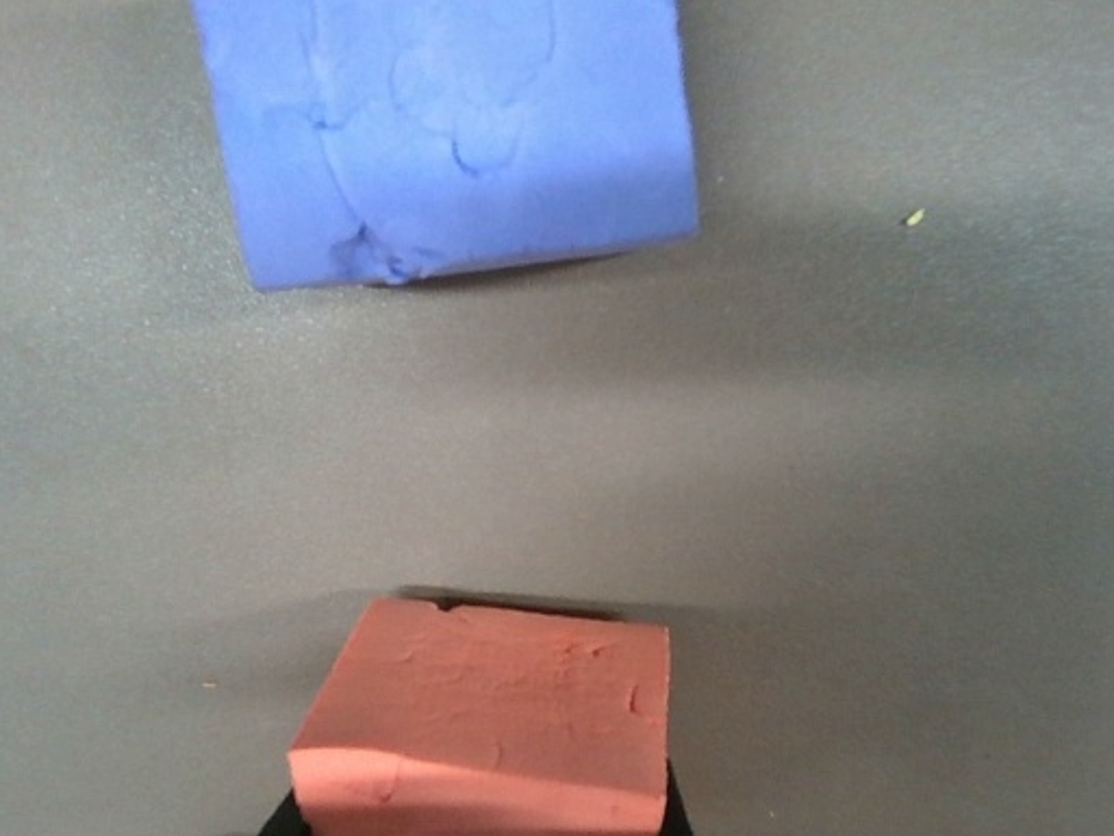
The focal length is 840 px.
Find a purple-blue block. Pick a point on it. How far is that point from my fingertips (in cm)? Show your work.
Where the fingertips would meet: pixel (490, 829), depth ≈ 16.4 cm
Purple-blue block: pixel (418, 127), depth ≈ 10.7 cm
Ahead = object depth - fingertip depth = 10.7 - 16.4 = -5.7 cm
Right of the fingertips ≈ -0.6 cm
Down from the fingertips ≈ -11.1 cm
Total distance = √(ahead² + right² + down²) = √((-5.7)² + (-0.6)² + (-11.1)²) = 12.5 cm
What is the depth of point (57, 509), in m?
0.186
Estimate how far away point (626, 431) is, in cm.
17.9
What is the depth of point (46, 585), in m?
0.192
